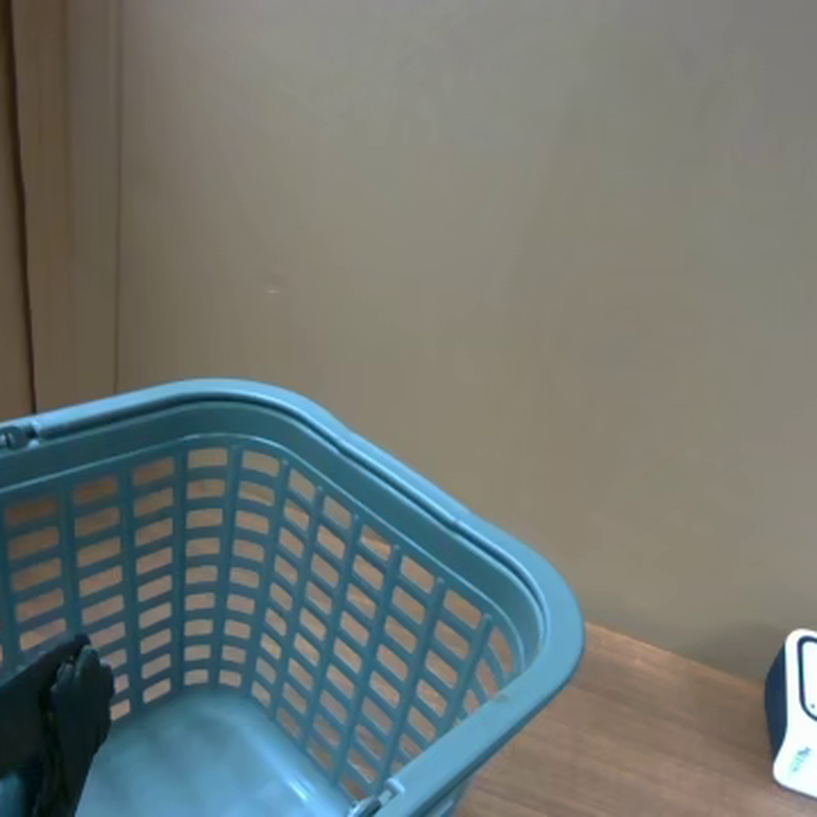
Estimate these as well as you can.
Aligning the TCP with the basket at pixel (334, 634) requires a shift to the left.
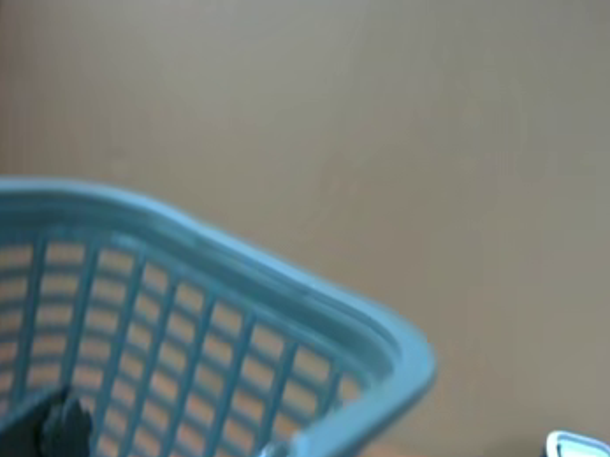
Aligning the TCP with the basket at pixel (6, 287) requires a shift to the left.
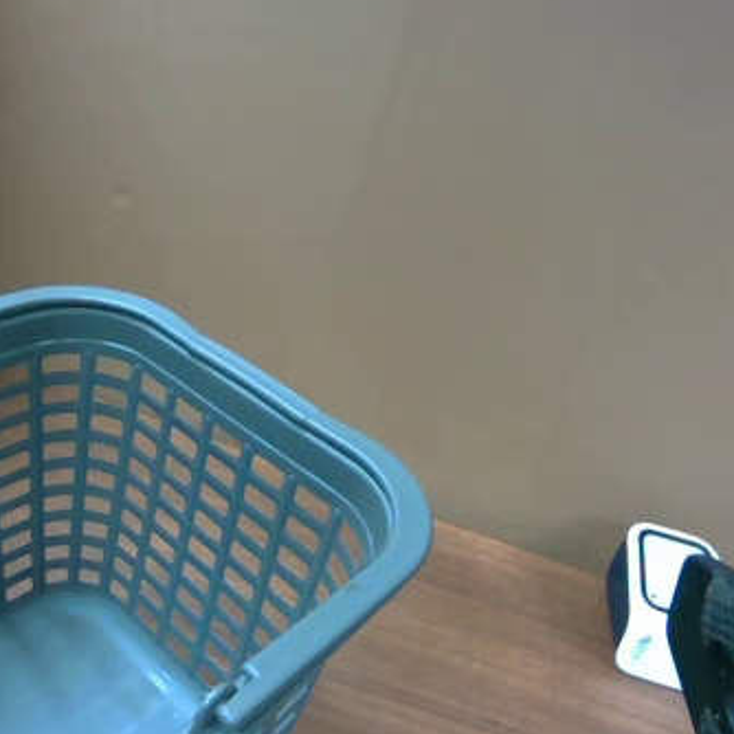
Aligning the TCP with the basket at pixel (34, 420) requires a shift to the left.
